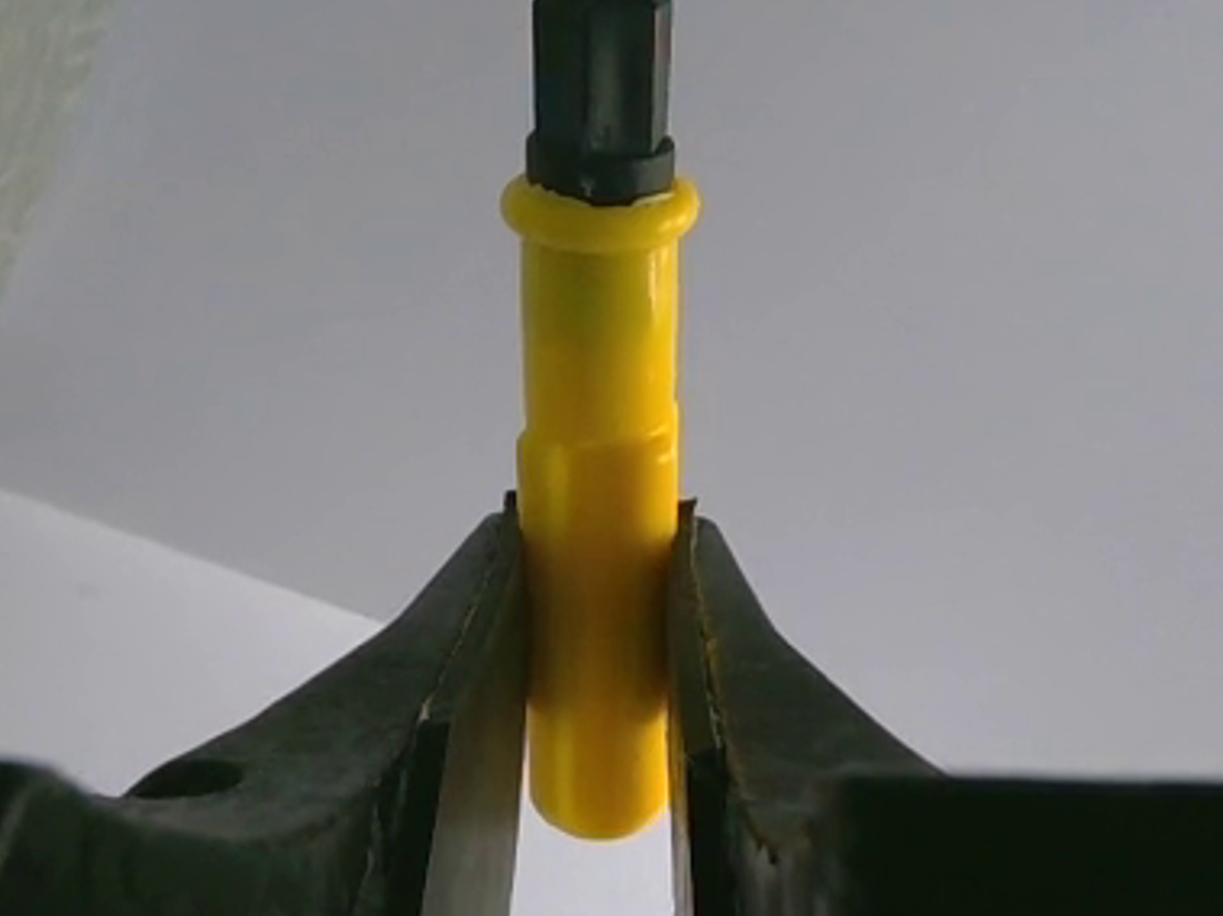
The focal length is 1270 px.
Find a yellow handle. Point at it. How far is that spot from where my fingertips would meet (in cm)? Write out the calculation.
Where the fingertips would meet: pixel (599, 538), depth ≈ 14.9 cm
Yellow handle: pixel (595, 266), depth ≈ 11.9 cm
Forward = object depth - fingertip depth = 11.9 - 14.9 = -3.0 cm
Right of the fingertips ≈ 0.1 cm
Down from the fingertips ≈ -2.9 cm
Total distance = √(forward² + right² + down²) = √((-3.0)² + 0.1² + (-2.9)²) = 4.2 cm
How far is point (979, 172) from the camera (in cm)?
70.6
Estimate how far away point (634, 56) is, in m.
0.112
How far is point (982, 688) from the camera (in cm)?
90.2
